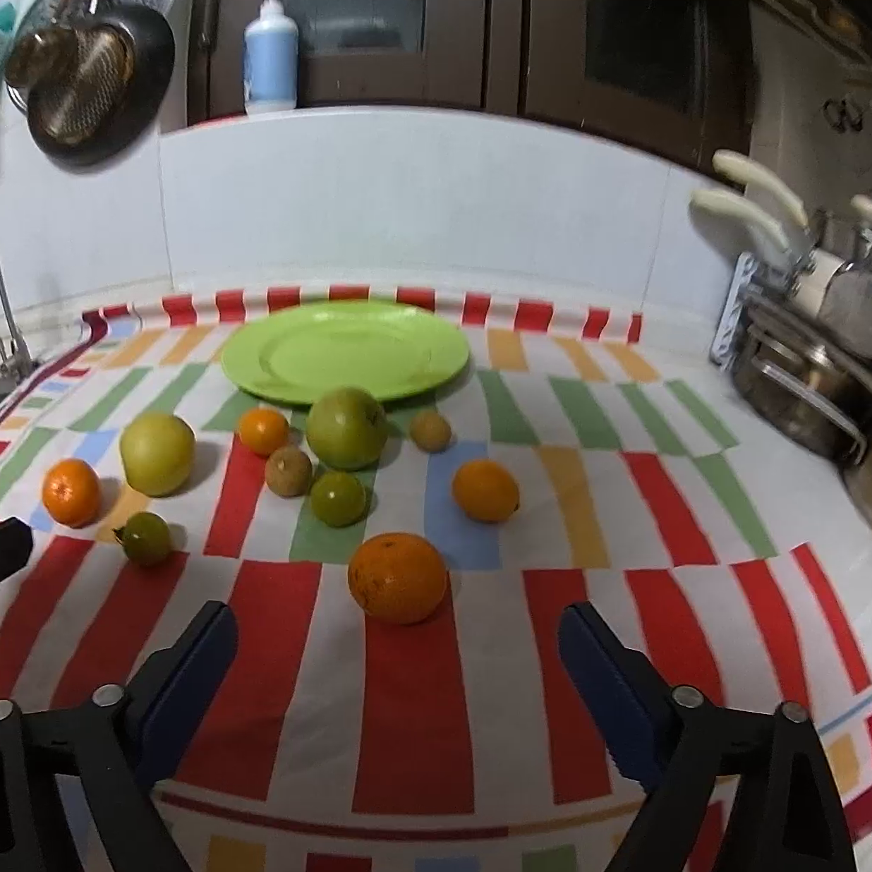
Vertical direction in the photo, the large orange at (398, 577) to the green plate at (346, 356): up.
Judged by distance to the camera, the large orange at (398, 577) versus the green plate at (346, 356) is closer.
